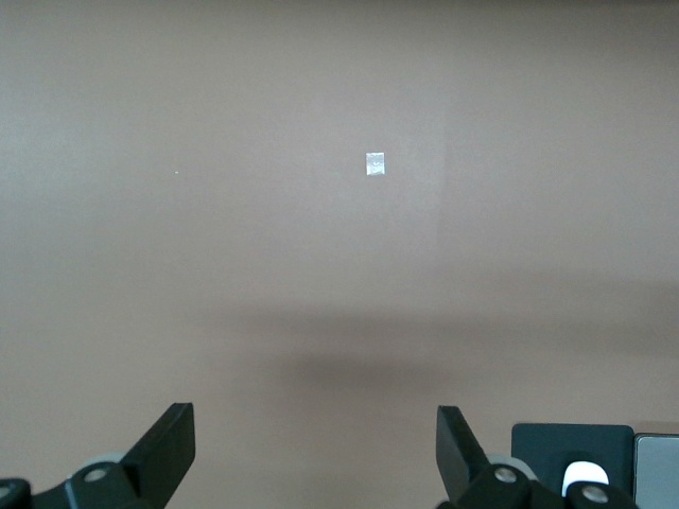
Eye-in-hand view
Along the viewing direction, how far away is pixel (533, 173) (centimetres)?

About 54.3 cm from the camera.

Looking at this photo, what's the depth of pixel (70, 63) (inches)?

Approximately 22.8 in.

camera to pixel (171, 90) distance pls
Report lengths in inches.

It's 22.5 in away.

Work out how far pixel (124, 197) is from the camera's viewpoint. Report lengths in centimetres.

It's about 58.8 cm away.

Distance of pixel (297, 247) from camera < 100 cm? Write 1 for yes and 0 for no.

1

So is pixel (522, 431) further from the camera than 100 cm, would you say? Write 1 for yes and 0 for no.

0

